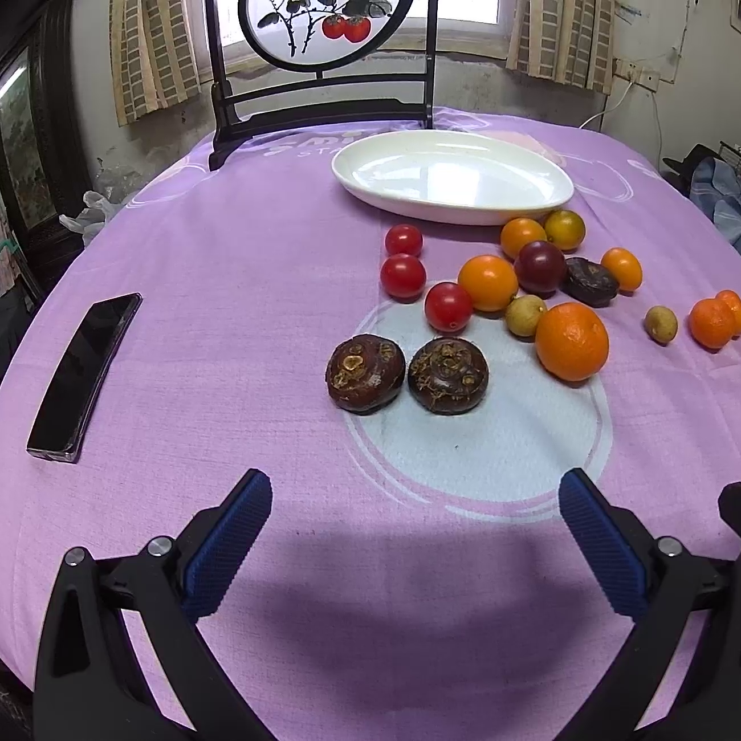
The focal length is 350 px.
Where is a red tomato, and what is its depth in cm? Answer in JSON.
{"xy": [449, 307], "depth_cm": 20.1}
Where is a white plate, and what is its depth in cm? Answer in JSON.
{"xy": [434, 176], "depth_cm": 34.9}
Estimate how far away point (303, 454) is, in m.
0.166
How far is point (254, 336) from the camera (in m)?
0.211
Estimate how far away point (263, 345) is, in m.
0.207
